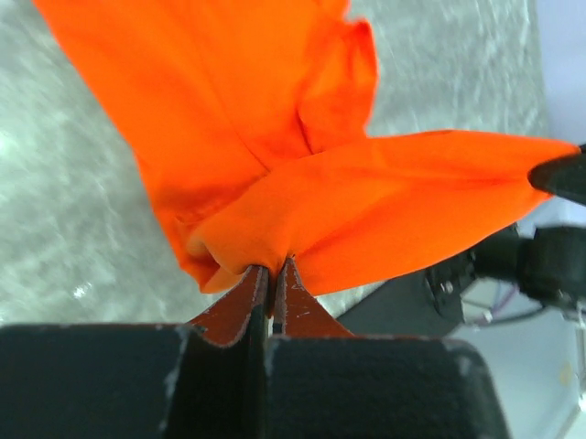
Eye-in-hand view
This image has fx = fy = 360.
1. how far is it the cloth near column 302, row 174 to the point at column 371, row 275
5.7 cm
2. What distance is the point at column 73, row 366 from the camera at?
3.2 cm
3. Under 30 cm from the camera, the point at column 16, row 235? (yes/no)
Yes
